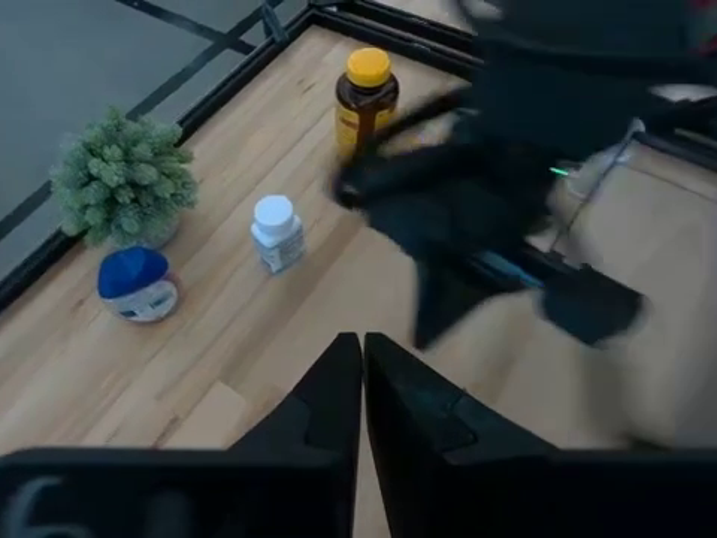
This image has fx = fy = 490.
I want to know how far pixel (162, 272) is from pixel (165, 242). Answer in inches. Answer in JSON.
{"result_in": 4.2}
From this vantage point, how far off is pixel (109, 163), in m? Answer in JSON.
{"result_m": 0.445}
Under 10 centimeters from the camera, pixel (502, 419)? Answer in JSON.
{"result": true}
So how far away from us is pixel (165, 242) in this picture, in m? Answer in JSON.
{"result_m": 0.550}
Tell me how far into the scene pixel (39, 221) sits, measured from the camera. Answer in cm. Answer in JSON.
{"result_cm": 161.2}
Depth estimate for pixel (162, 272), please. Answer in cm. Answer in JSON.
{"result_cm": 45.6}
